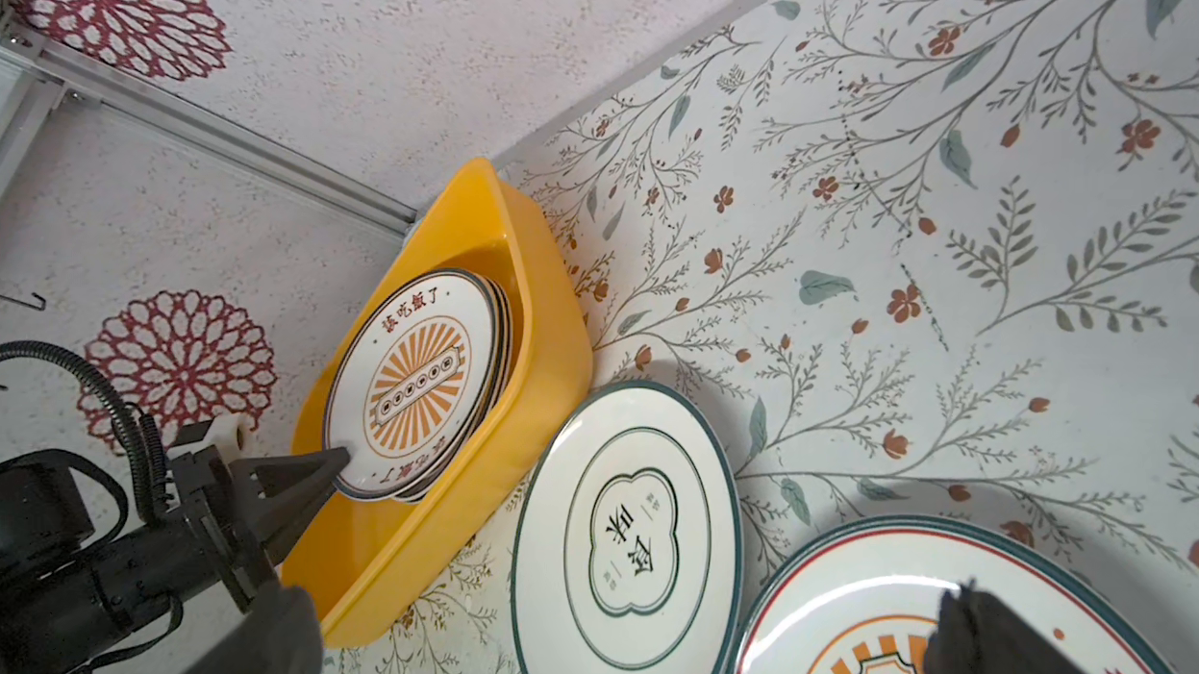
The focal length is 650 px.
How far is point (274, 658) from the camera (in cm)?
8.4
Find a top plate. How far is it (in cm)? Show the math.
Pixel: (411, 383)
Edges: (339, 487), (478, 284)
Size in the image = √((478 - 339)² + (487 - 284)²) = 246 px
Real size ≈ 19.3 cm
Depth = focal length × real size / size in the image = 650 × 19.3 / 246 = 51.0 cm
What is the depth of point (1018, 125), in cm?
29.1
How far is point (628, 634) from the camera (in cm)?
34.6
